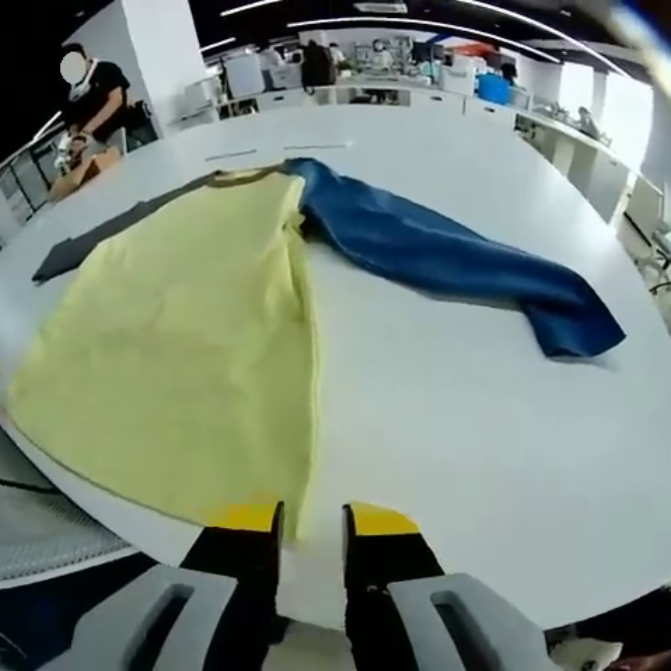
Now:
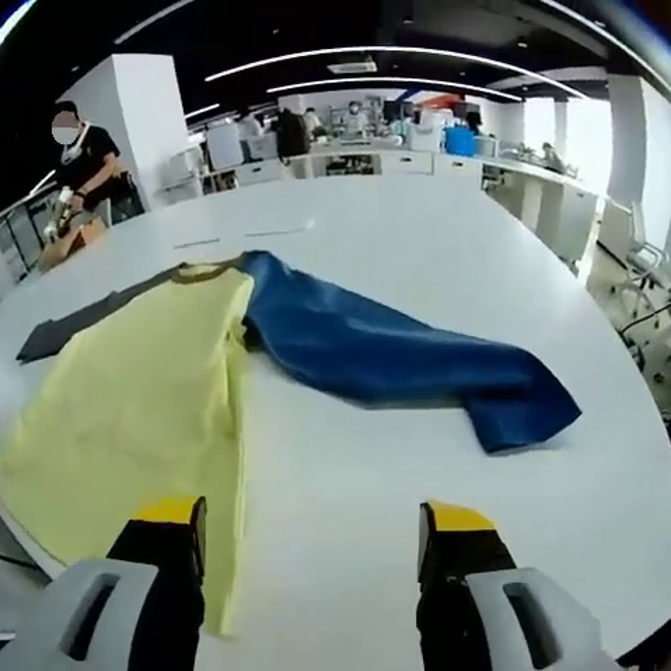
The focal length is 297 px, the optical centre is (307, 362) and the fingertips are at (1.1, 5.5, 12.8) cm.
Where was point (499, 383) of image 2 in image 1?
[555, 295]
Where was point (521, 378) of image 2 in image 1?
[574, 296]
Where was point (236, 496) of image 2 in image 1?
[310, 382]
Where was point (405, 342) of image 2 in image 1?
[464, 244]
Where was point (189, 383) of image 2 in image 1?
[244, 270]
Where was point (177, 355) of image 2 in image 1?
[226, 246]
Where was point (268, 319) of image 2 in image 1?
[328, 210]
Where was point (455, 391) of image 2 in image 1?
[515, 296]
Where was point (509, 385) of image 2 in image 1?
[563, 300]
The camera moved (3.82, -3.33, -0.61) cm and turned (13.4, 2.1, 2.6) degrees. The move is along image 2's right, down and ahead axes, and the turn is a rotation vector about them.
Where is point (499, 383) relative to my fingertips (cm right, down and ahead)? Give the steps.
Same point in image 1: (555, 295)
Lens distortion: too large to triangulate
Estimated depth ≈ 18.3 cm
Right of the camera ≈ 13.9 cm
Down from the camera ≈ 1.5 cm
From the fingertips = (right, down, depth) - fingertips = (13.9, 1.5, 18.3) - (1.1, 5.5, 12.8) = (12.8, -4.0, 5.5) cm
Would the fingertips close on that exact spot? no
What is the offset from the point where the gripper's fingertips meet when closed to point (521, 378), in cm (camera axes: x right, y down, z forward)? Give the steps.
Same point in image 1: (574, 296)
Lens distortion: too large to triangulate
Estimated depth ≈ 18.1 cm
Right of the camera ≈ 16.1 cm
Down from the camera ≈ 1.2 cm
From the fingertips = (right, down, depth) - fingertips = (16.1, 1.2, 18.1) - (1.1, 5.5, 12.8) = (15.0, -4.3, 5.3) cm
Would the fingertips close on that exact spot? no
